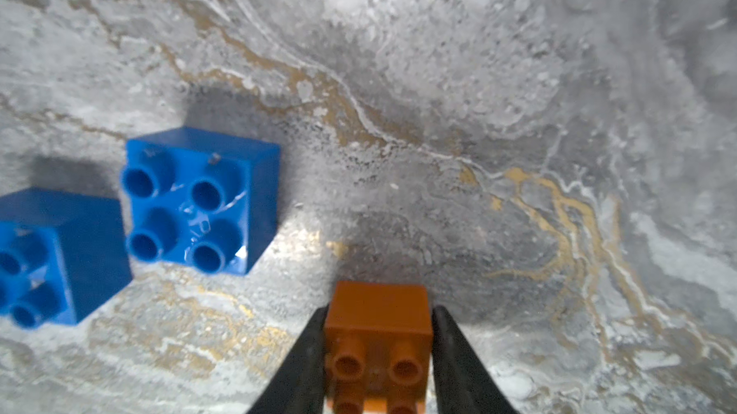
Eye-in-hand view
**Question:** For alignment with the blue toy block at (64, 260), is a rightward move of the end effector required? (Y/N)
**Answer:** N

**Question:** up or down in the picture so the gripper points at the blue toy block at (64, 260)
**Answer:** up

